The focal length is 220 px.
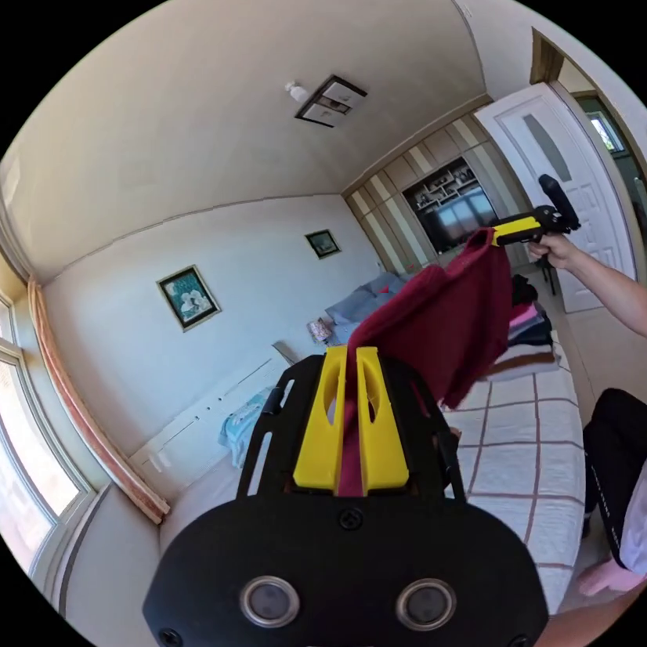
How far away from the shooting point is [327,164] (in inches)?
133.01

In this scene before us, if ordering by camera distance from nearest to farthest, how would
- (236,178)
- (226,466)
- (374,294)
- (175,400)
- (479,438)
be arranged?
(479,438) < (226,466) < (175,400) < (236,178) < (374,294)

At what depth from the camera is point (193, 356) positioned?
221.8 cm

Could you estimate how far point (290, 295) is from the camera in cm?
312.8

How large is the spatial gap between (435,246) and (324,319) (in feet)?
9.38

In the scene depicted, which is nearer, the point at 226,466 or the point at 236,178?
the point at 226,466

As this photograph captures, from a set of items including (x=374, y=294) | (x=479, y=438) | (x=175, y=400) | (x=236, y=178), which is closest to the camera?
(x=479, y=438)

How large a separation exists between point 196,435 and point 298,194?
419.4cm

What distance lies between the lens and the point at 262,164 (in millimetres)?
2626

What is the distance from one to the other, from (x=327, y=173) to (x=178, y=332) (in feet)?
11.93

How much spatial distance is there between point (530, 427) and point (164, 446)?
9.220ft

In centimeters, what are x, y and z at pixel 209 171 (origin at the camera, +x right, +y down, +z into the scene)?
(-142.5, -190.4, 220.0)

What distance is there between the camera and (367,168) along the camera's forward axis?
4.04 metres

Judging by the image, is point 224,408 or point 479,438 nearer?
point 479,438

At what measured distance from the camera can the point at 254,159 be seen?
8.011 ft

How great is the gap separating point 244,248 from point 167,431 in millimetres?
2485

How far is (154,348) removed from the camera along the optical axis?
2.01 metres

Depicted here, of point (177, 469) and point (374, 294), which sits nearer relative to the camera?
point (177, 469)

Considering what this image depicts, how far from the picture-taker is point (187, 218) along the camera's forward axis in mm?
2607

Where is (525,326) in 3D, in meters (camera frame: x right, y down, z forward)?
(0.817, -0.015, 0.663)

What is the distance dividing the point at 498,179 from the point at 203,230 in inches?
194.11

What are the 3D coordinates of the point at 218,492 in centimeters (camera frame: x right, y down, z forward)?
(-83.3, 124.6, 126.3)

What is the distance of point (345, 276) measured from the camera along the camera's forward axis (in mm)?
3902
